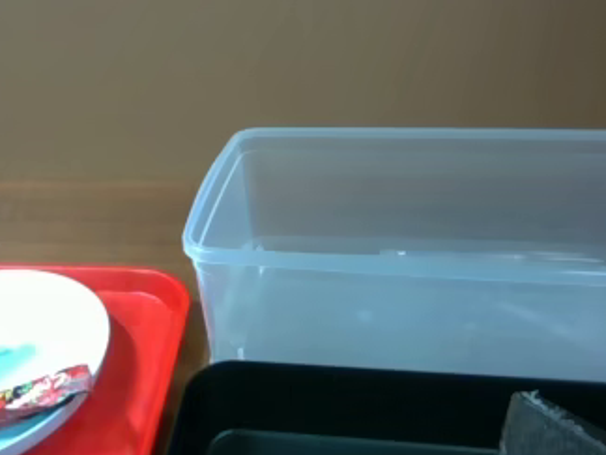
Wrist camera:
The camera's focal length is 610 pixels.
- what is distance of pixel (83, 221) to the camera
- Around 21.5 in.
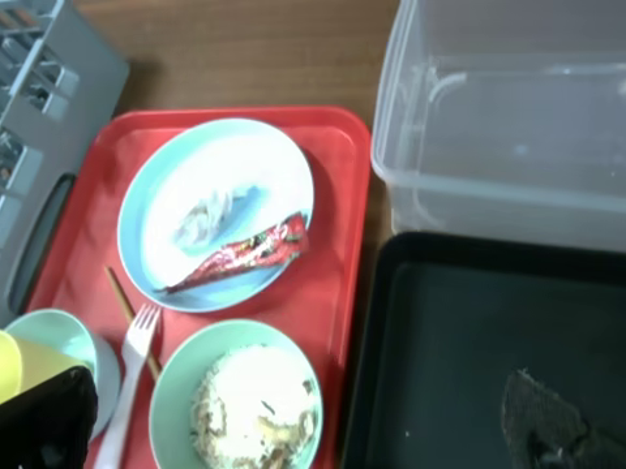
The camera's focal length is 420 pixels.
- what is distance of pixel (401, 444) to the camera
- Around 11.3 in.
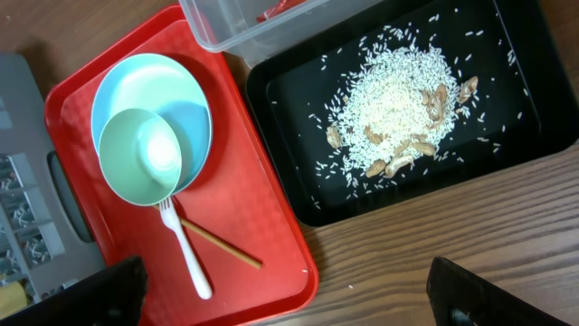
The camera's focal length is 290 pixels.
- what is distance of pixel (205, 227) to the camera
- Around 15.6 in.
